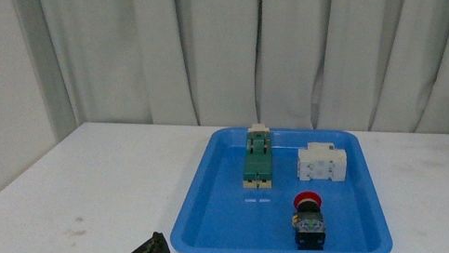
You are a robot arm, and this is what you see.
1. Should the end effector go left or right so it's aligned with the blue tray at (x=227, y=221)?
left
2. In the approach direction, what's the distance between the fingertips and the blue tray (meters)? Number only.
0.323
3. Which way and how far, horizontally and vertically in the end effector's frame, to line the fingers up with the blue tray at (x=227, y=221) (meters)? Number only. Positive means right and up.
[-0.080, -0.257]
